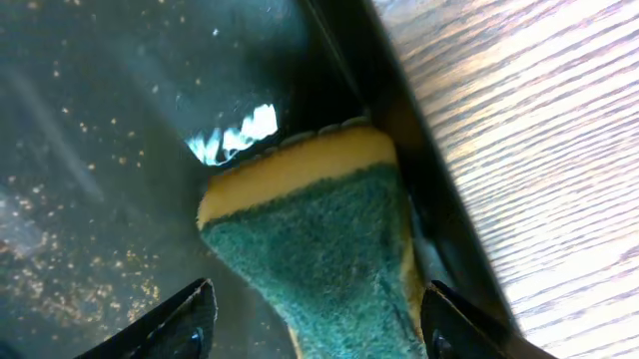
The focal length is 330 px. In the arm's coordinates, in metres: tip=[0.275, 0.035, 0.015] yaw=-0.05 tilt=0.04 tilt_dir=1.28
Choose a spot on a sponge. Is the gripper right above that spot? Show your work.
Sponge: at (311, 229)
Where the gripper would land: (315, 296)
Offset right in the picture ≈ -0.001 m
Offset up in the picture ≈ 0.024 m
Picture right, in the arm's axes = (cos(yaw), sin(yaw)) = (cos(-0.05), sin(-0.05)) = (0.999, -0.050)
Picture up, in the arm's axes = (-sin(yaw), cos(yaw)) = (0.050, 0.999)
Move = offset right × picture right + offset up × picture up = -0.001 × (0.999, -0.050) + 0.024 × (0.050, 0.999) = (0.000, 0.024) m
New position = tip + move = (0.275, 0.035) + (0.000, 0.024) = (0.275, 0.059) m
Distance to move = √(0.000² + 0.024²) = 0.024 m
Lined up (within 0.02 m)? 0.024 ≥ 0.02, so no
